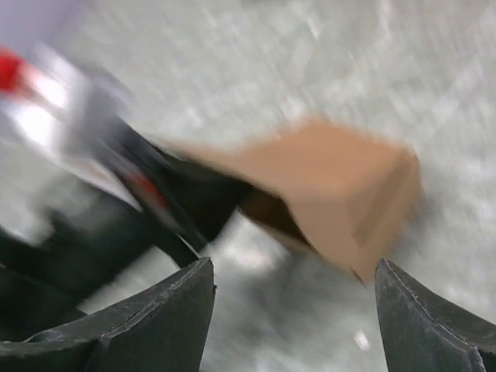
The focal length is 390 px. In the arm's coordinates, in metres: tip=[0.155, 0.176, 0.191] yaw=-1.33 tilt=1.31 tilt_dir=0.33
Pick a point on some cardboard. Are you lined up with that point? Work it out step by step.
Cardboard: at (335, 193)
Going straight down, the gripper lands at: (379, 335)
Error right in the image ≈ 0.000 m
Error up in the image ≈ 0.065 m
Image right, in the arm's axes = (cos(yaw), sin(yaw)) = (cos(-1.33), sin(-1.33)) = (0.238, -0.971)
Image up, in the arm's axes = (-sin(yaw), cos(yaw)) = (0.971, 0.238)
Move = error right · image right + error up · image up = 0.000 · (0.238, -0.971) + 0.065 · (0.971, 0.238) = (0.063, 0.015) m
Goal = tip + move = (0.155, 0.176) + (0.063, 0.015) = (0.218, 0.191) m
Length of the move = √(0.063² + 0.015²) = 0.065 m
Lined up (within 0.02 m)? 0.065 ≥ 0.02, so no
